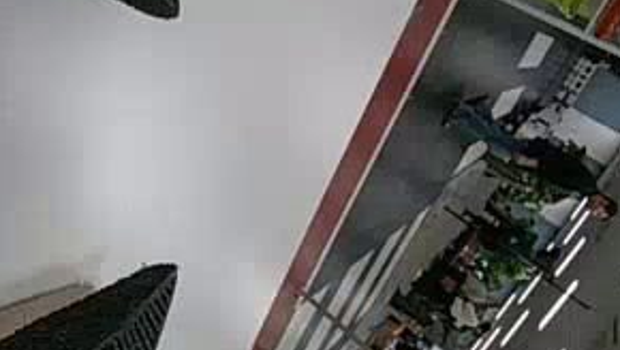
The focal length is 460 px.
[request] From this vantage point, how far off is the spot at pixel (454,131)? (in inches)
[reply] 195.0in
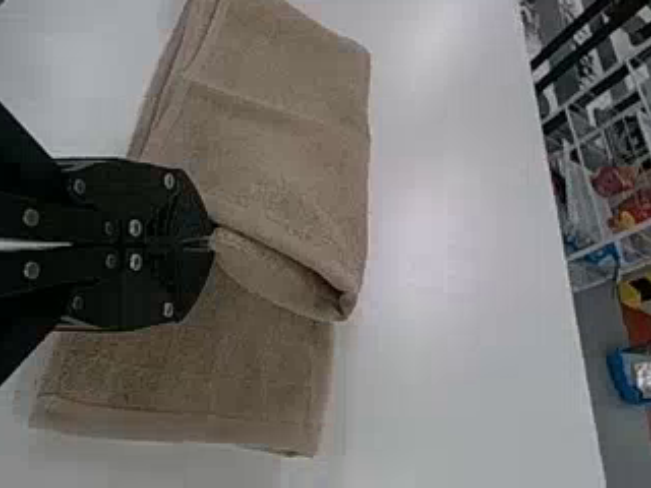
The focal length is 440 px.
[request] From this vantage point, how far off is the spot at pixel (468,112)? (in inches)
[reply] 22.3in
